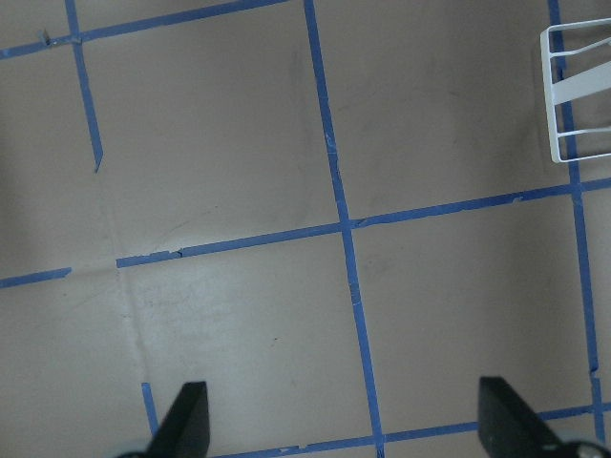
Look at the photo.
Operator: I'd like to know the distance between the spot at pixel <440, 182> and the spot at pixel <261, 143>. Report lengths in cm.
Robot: 19.0 centimetres.
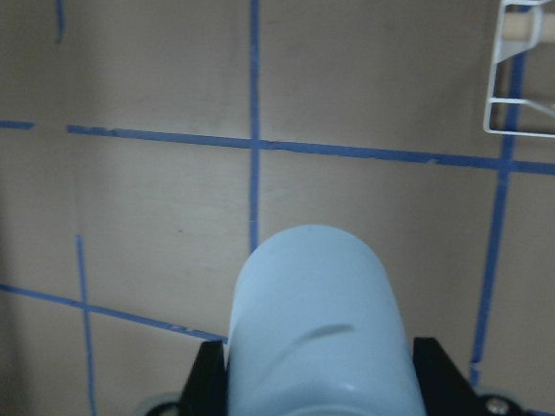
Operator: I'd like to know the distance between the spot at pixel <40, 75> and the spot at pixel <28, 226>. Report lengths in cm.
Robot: 20.5 centimetres.
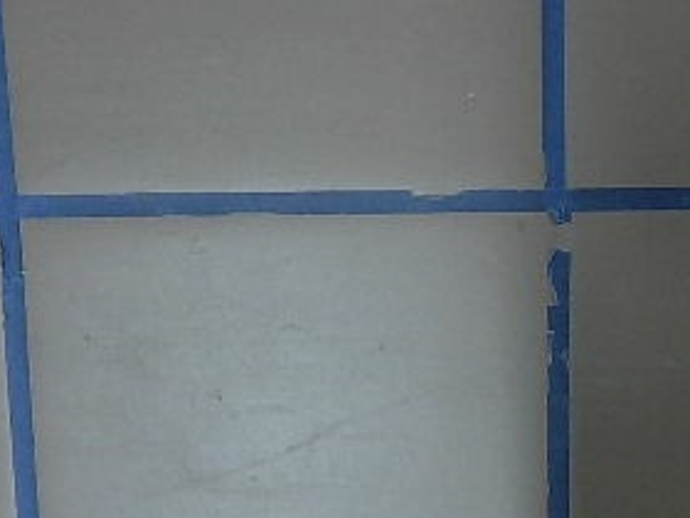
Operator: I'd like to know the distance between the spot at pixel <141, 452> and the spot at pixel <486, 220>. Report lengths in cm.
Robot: 18.7 centimetres.
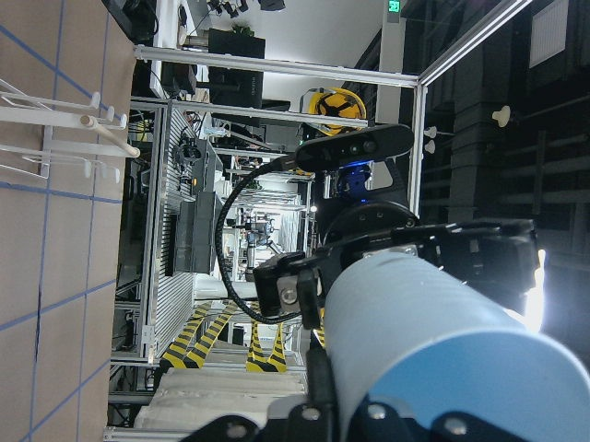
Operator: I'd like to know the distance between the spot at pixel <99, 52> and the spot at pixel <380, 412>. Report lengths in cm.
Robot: 116.6 centimetres.
